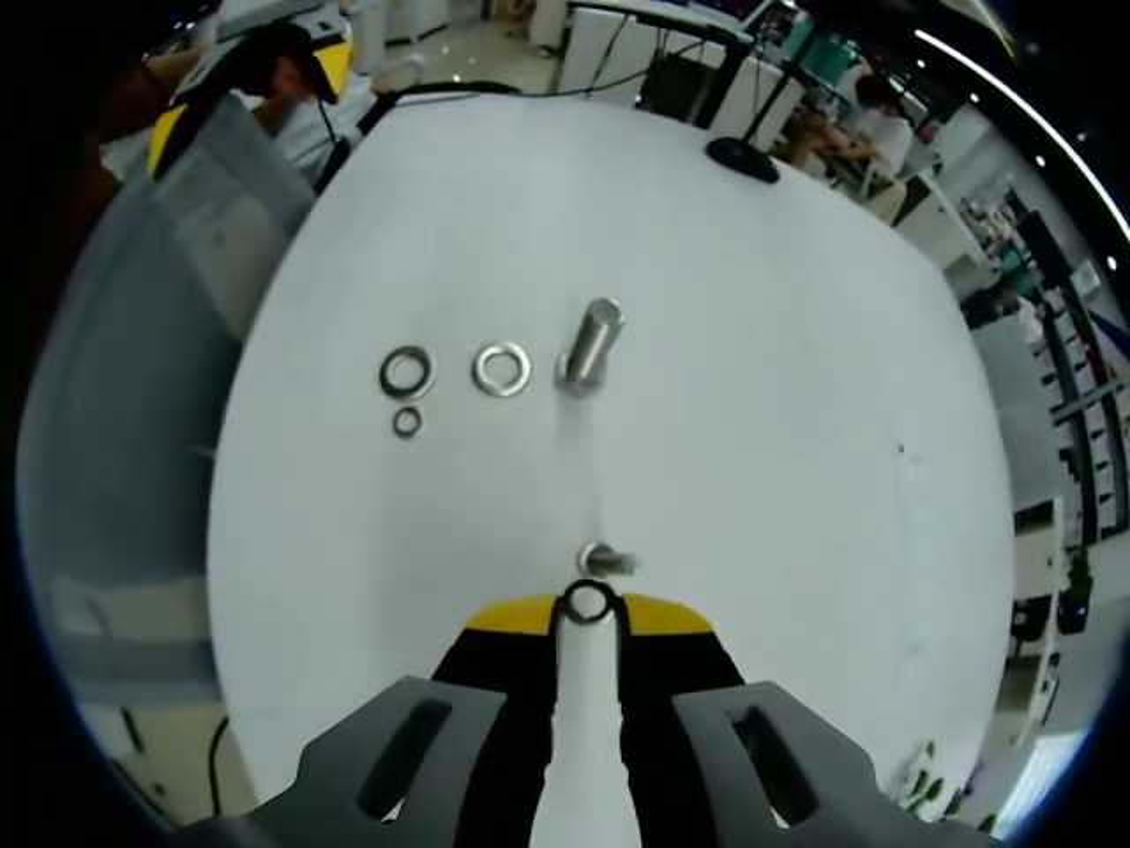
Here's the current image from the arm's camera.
Q1. How wide does the small washer at (504, 348) measure? Reply in plain English.
A1. Looks like 0.035 metres.

Q2. camera to the small washer at (504, 348) distance pls
Reply in plain English.
A2. Its depth is about 0.221 metres.

